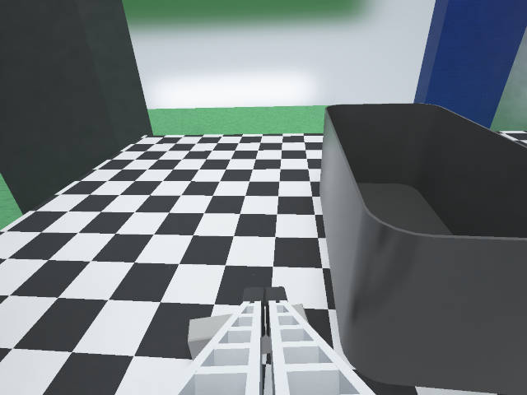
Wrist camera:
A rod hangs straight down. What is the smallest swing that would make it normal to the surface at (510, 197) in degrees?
90°

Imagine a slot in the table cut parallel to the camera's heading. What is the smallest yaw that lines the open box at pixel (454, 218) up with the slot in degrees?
7°

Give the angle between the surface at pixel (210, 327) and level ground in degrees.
0°

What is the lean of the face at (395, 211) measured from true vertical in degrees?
90°

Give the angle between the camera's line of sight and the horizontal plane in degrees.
29°

